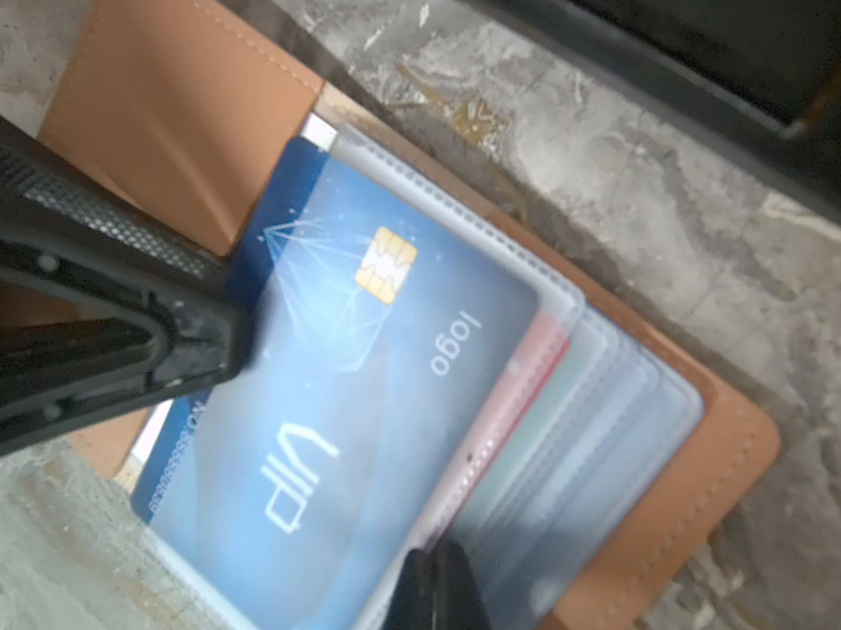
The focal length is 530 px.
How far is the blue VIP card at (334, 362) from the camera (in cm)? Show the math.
Actual size ≈ 8.4 cm
Endpoints: (209, 582), (420, 214)
Size in pixels = √((420 - 209)² + (582 - 214)²) = 424 px
Depth = focal length × actual size / size in pixels = 530 × 8.4 / 424 = 10.5 cm
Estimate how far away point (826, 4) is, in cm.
4.9
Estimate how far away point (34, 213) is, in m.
0.083
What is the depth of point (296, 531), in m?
0.102
